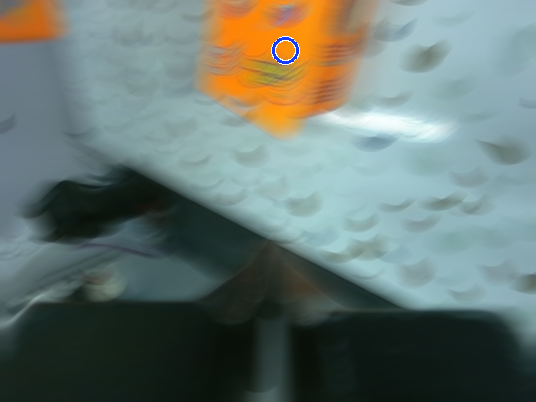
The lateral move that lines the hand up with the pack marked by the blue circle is 0.8 cm right.
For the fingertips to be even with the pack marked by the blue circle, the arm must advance 12.8 cm.
